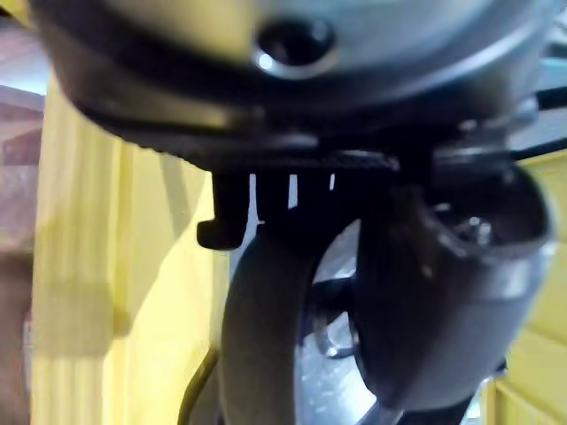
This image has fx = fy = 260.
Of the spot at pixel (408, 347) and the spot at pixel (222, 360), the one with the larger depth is the spot at pixel (222, 360).
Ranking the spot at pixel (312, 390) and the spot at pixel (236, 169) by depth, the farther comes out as the spot at pixel (312, 390).
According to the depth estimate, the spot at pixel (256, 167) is seven centimetres from the camera.
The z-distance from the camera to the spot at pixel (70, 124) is sixteen centimetres.
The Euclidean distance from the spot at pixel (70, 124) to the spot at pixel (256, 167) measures sixteen centimetres.
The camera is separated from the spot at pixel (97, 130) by sixteen centimetres.
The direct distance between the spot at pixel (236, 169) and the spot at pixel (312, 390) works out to eight centimetres.
